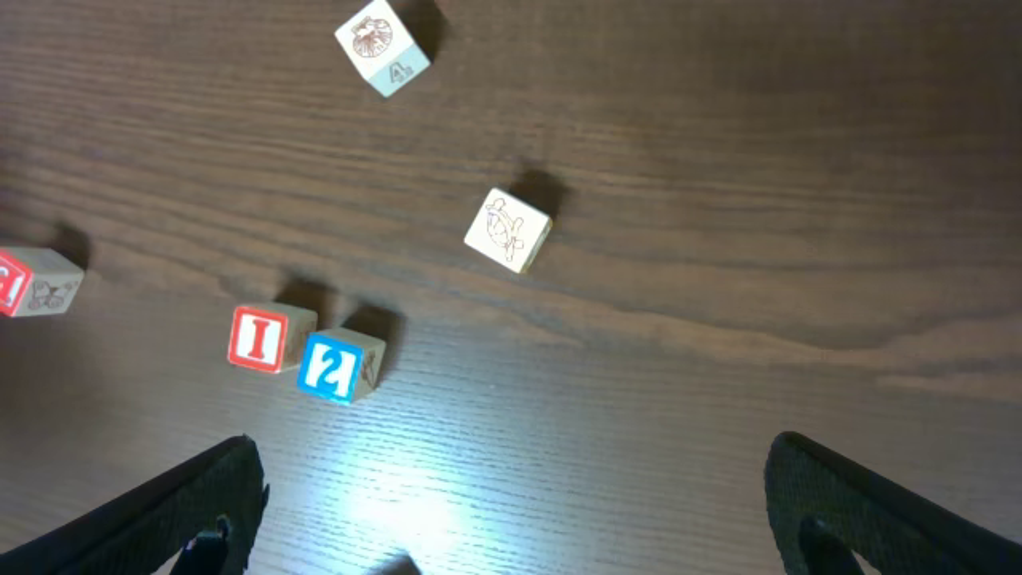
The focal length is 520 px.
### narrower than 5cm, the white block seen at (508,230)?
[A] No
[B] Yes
[B] Yes

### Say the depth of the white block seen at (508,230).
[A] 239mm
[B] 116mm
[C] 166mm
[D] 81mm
[A] 239mm

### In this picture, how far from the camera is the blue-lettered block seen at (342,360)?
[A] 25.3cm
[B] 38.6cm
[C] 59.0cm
[A] 25.3cm

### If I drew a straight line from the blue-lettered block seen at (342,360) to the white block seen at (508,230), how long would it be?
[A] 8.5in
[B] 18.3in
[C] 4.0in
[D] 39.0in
[C] 4.0in

